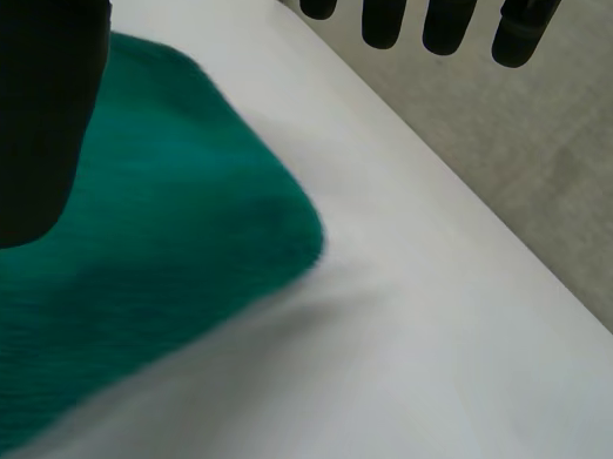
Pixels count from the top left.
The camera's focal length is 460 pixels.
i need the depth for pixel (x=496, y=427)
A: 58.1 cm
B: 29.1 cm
B
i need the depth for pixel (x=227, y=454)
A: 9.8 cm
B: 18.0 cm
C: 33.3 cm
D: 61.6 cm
B
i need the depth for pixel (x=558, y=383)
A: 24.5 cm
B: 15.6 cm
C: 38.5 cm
C
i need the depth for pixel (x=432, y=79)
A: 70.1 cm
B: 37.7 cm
A
